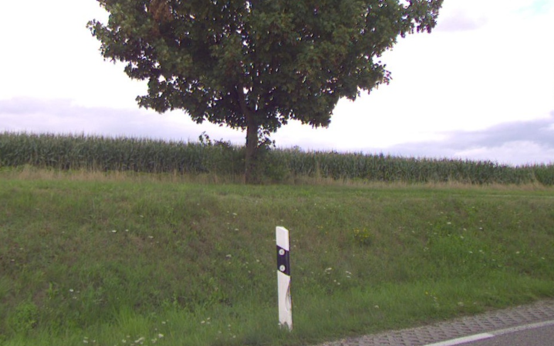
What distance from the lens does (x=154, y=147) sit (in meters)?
26.7

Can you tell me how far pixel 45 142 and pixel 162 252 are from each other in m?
19.0

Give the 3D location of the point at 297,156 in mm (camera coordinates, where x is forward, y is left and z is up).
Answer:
(31006, -987, 806)

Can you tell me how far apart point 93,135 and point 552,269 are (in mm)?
20981

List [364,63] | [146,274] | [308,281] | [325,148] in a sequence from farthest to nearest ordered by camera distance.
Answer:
1. [325,148]
2. [364,63]
3. [308,281]
4. [146,274]

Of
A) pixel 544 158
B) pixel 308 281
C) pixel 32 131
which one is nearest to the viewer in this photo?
pixel 308 281

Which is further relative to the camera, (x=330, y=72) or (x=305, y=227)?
(x=330, y=72)

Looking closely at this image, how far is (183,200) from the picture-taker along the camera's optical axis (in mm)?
8943

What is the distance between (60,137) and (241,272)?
20026 mm

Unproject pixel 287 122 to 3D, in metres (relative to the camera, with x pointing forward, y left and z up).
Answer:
(17.28, -0.24, 1.43)

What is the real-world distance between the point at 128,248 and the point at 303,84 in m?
9.23

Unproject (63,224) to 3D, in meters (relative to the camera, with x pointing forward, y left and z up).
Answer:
(7.55, 2.89, -0.68)

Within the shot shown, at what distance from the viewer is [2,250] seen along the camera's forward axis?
21.6ft

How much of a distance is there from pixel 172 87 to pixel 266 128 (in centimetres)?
402

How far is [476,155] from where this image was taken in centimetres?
3908

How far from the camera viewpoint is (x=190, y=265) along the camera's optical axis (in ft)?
25.5

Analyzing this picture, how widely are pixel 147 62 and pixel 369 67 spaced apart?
6.38 m

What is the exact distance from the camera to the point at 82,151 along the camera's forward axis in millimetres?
25190

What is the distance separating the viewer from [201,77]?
16.1 metres

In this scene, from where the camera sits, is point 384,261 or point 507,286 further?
point 384,261

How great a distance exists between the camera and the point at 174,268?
7.60m

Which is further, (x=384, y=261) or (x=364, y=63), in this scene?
(x=364, y=63)

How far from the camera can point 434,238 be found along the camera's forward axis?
10738mm
